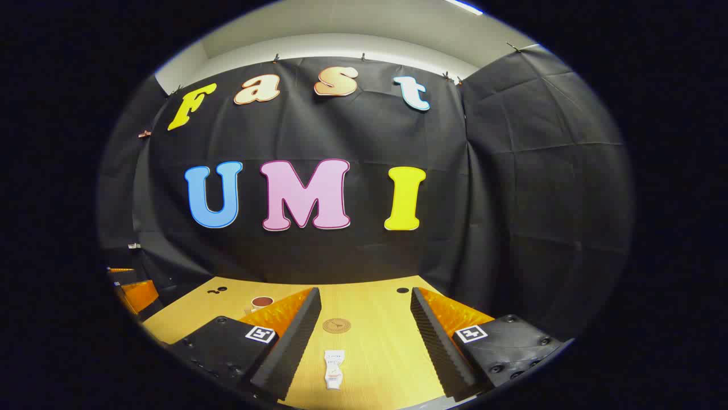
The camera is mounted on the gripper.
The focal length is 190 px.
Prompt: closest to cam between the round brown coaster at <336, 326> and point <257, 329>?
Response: point <257, 329>

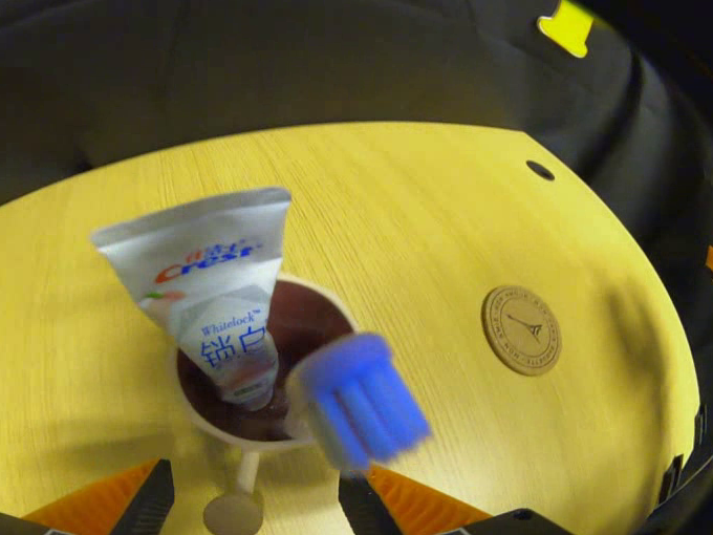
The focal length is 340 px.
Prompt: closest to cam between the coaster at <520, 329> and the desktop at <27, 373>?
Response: the desktop

